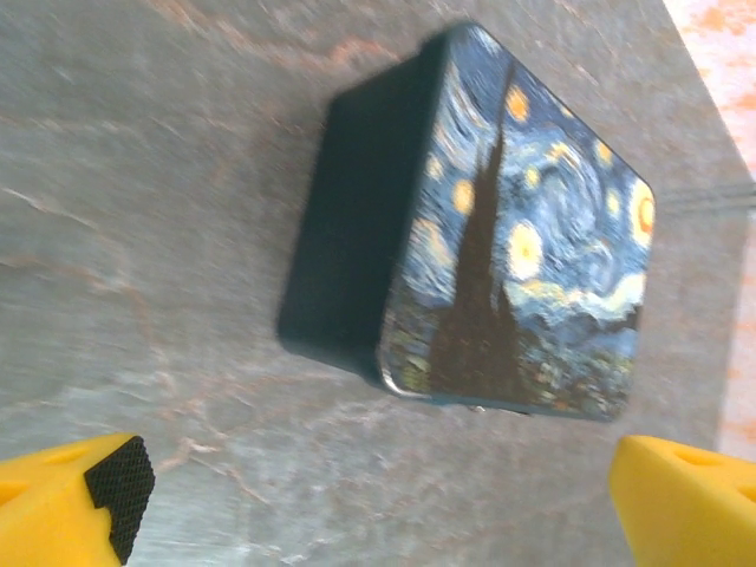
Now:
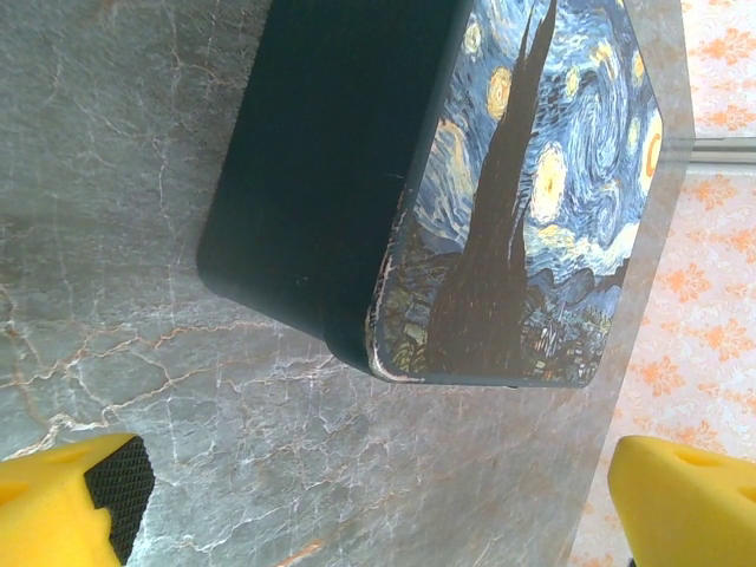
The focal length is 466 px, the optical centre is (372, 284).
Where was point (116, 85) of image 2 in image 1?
[222, 218]
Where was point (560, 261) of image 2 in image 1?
[549, 307]
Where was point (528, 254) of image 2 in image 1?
[512, 303]
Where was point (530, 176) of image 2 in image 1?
[503, 245]
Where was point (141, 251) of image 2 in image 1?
[238, 323]
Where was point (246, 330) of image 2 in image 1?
[313, 380]
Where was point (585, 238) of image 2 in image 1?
[574, 288]
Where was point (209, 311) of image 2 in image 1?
[285, 365]
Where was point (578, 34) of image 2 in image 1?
[527, 143]
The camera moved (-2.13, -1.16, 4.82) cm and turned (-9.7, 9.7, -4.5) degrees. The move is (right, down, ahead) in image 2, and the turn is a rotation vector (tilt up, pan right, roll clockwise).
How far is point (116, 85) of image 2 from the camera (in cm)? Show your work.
Match in image 1: (222, 218)
Lens distortion: small
Corrected for the turn = (222, 218) rotated by (9.7, -9.7, 4.5) degrees = (130, 110)
Shift in y = 110 - 85 = 25 px
Pixels from centre = 110 - 284 = -174 px
Depth = (focal length × move down - pixels from centre × move ahead) / shift = (466 × (-1.16) - (-174) × 4.82) / 25 = (-540.56 - (-838.68)) / 25 = 298.12 / 25 = 11.9 cm
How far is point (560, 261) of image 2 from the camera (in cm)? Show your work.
Match in image 1: (549, 307)
Lens distortion: small
Corrected for the turn = (549, 307) rotated by (9.7, -9.7, 4.5) degrees = (465, 239)
Shift in x = 465 - 560 = -95 px
Pixels from centre = 465 - 372 = 93 px
Depth = (focal length × move right - pixels from centre × move ahead) / shift = (466 × (-2.13) - 93 × 4.82) / (-95) = (-992.58 - 448.26) / (-95) = -1440.84 / (-95) = 15.2 cm
